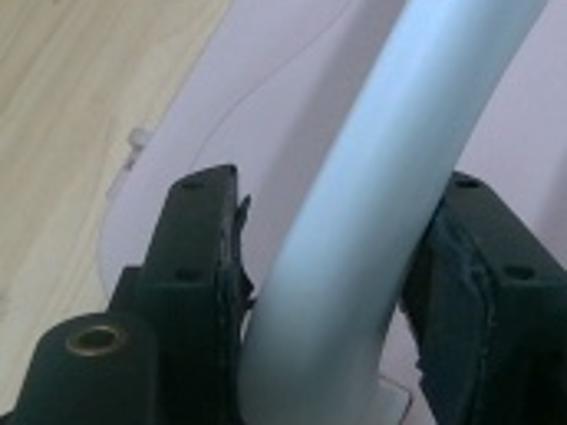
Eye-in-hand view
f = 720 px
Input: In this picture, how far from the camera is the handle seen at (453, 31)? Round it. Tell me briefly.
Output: Close to 9 centimetres.
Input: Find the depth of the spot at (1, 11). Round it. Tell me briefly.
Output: Estimated at 37 centimetres.
